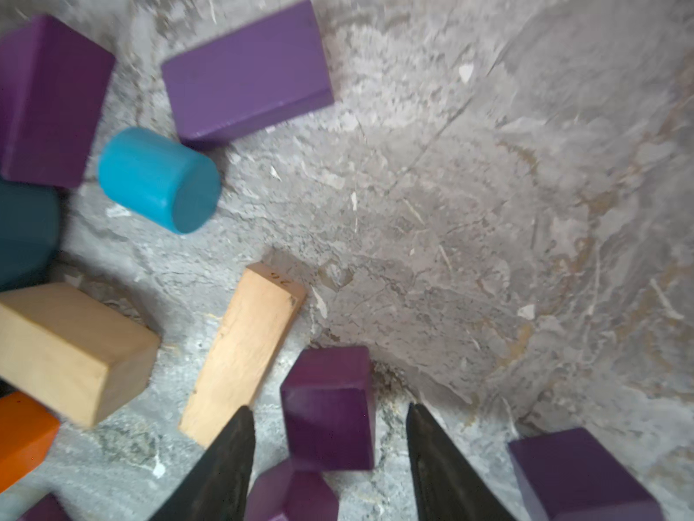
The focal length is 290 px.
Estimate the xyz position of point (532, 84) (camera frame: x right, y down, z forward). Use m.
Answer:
(0.065, -0.058, 0.105)

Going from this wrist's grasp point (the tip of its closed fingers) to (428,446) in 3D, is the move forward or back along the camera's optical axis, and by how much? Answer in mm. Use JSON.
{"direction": "back", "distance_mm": 18}

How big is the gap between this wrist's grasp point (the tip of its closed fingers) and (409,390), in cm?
4.1

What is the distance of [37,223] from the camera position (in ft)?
0.383

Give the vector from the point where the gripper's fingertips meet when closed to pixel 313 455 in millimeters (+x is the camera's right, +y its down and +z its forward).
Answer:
(-8, 13, 4)

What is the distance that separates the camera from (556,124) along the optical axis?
106mm

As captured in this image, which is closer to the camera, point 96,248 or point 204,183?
point 204,183

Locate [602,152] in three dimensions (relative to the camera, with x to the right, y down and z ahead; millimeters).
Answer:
(89, -35, 106)

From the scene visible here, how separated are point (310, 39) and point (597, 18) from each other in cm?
9.7

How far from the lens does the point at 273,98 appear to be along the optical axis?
0.102 metres

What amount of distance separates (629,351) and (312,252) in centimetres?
12.4

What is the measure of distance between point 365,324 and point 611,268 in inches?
3.62

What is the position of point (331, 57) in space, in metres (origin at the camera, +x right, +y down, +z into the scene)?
(-0.006, -0.073, 0.112)

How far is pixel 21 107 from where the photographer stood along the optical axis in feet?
0.325

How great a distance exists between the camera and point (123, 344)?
11.9 cm

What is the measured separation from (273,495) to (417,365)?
7.4 centimetres

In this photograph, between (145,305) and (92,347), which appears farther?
(145,305)

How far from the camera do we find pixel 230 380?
11.7 centimetres

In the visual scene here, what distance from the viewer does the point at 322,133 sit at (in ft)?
0.378

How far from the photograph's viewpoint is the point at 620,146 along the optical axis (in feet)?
0.343

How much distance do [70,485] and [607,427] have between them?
0.256 m

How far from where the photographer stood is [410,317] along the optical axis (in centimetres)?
12.0

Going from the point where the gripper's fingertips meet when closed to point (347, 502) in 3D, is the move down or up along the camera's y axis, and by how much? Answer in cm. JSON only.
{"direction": "down", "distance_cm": 5.2}

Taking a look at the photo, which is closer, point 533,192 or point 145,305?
point 533,192

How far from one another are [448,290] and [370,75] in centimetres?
8.3
